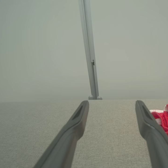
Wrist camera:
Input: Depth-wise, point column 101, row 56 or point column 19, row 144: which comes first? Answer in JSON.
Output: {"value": "point column 19, row 144"}
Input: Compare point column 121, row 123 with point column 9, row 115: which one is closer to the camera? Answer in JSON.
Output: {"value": "point column 121, row 123"}
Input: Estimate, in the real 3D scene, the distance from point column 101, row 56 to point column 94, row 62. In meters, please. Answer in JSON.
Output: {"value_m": 0.067}
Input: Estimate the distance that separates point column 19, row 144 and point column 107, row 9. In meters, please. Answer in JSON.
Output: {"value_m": 0.718}
